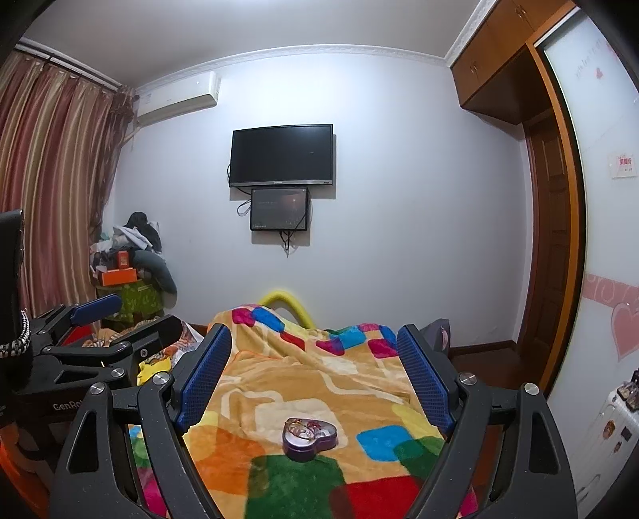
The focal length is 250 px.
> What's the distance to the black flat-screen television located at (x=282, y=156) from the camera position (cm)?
about 156.7cm
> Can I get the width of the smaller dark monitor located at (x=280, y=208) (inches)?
about 15.2in
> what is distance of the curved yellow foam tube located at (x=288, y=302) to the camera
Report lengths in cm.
about 171.3cm
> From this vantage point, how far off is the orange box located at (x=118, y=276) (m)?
about 1.337m
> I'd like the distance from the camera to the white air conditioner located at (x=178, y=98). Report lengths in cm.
about 150.0cm
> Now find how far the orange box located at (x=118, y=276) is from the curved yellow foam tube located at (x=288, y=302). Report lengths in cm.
about 125.5cm
